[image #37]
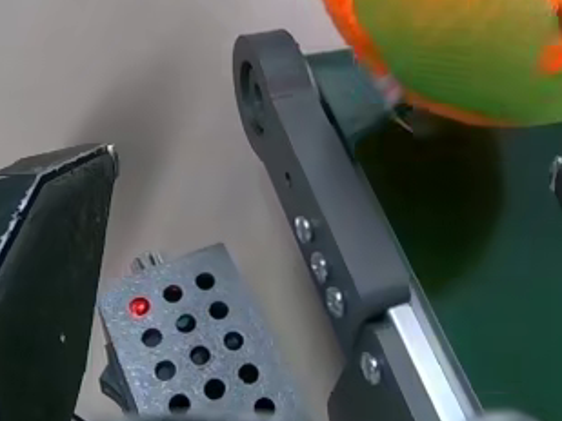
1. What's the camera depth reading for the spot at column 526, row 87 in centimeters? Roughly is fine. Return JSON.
{"value_cm": 15}
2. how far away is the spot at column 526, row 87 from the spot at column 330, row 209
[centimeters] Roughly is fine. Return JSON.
{"value_cm": 5}
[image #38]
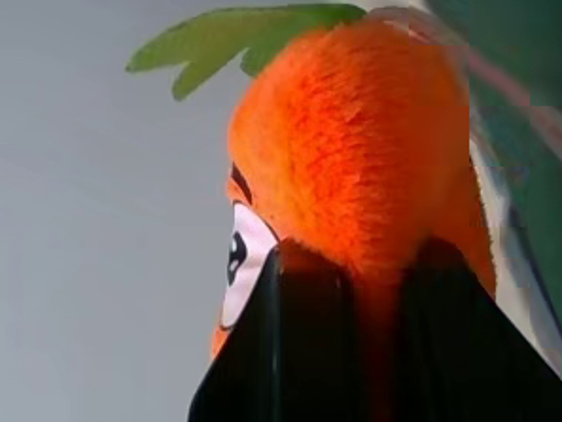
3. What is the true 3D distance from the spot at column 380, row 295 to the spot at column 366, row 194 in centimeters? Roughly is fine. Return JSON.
{"value_cm": 1}
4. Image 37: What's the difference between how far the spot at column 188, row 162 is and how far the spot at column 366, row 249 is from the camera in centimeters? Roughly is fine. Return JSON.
{"value_cm": 8}
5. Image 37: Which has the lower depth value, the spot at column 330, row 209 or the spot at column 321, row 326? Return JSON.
{"value": "spot at column 330, row 209"}
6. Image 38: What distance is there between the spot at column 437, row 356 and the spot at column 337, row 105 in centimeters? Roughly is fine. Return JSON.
{"value_cm": 3}
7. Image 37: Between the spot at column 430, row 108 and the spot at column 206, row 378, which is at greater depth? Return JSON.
{"value": "spot at column 206, row 378"}
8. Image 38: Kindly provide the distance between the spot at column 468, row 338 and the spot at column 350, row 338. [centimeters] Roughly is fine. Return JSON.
{"value_cm": 1}
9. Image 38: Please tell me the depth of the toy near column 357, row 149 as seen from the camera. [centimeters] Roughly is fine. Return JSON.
{"value_cm": 8}
